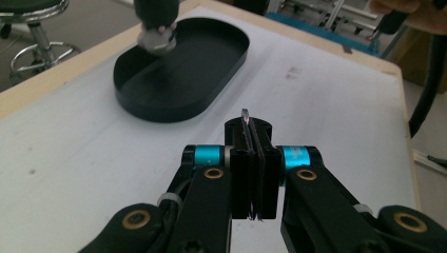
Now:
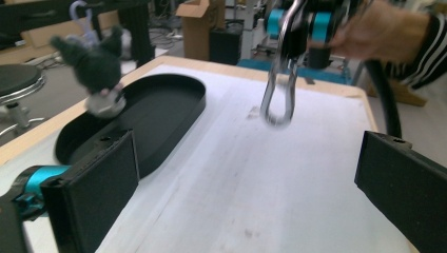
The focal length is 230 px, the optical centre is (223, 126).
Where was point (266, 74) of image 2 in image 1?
[303, 34]
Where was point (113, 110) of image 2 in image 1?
[166, 48]
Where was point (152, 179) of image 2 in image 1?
[199, 120]
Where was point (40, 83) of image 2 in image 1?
[63, 5]
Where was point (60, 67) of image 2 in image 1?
out of view
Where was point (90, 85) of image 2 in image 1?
[148, 20]
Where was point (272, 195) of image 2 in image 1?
hidden
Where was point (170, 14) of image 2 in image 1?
out of view
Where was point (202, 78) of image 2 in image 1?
[245, 29]
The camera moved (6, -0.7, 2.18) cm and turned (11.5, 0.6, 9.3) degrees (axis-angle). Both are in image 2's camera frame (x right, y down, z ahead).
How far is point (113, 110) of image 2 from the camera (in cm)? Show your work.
In image 1: (166, 48)
Lens distortion: small
With the camera's turn undone = (166, 48) rotated by (-11.5, -0.6, -9.3) degrees = (158, 106)
Parallax in x = 158 - 113 = 45 px
Pixels from centre = 158 - 223 = -65 px
Depth = (focal length * move right - pixels from centre * move ahead) / parallax = (230 * 6 - (-65) * 2.18) / 45 = (1380 - (-141.7)) / 45 = 1521.7 / 45 = 33.8 cm
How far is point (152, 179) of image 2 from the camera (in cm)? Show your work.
In image 1: (199, 120)
Lens distortion: small
With the camera's turn undone = (199, 120) rotated by (-11.5, -0.6, -9.3) degrees = (199, 171)
Parallax in x = 199 - 152 = 47 px
Pixels from centre = 199 - 223 = -24 px
Depth = (focal length * move right - pixels from centre * move ahead) / parallax = (230 * 6 - (-24) * 2.18) / 47 = (1380 - (-52.32)) / 47 = 1432.32 / 47 = 30.5 cm
